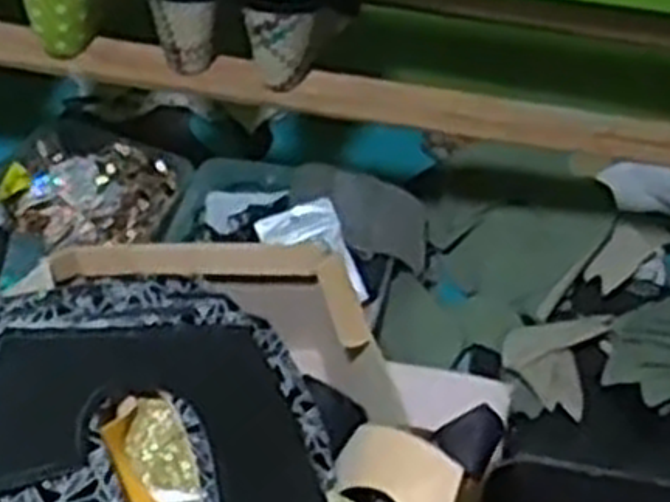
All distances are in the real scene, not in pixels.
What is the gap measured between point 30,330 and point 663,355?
0.597 m

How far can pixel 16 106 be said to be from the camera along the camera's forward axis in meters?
1.294

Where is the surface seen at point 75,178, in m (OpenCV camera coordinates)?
(-0.235, -0.065, 1.063)

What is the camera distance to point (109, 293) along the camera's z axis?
72.9 centimetres

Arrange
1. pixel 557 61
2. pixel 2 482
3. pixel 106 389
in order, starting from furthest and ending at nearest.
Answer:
1. pixel 557 61
2. pixel 106 389
3. pixel 2 482

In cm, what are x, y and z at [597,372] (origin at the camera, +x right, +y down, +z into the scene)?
(23.4, 10.8, 104.2)

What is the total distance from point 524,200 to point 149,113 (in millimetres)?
420

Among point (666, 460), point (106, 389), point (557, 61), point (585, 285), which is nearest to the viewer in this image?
point (106, 389)

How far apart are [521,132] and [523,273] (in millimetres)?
250

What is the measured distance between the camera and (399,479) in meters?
0.665

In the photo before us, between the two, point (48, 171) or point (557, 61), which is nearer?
point (48, 171)

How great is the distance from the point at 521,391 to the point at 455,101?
27.3 centimetres

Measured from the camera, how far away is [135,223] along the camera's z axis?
1.080m

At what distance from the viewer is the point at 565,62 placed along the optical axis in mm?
1233

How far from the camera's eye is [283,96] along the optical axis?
916 mm

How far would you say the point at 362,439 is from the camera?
0.706 metres

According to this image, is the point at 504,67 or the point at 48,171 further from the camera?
the point at 504,67

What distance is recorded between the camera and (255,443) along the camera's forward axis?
0.690m

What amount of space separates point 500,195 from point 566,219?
67mm

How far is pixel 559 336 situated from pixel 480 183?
0.174m

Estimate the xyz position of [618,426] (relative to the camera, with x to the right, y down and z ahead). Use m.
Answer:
(0.244, 0.152, 1.012)

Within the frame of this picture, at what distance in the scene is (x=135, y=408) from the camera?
68.7 centimetres
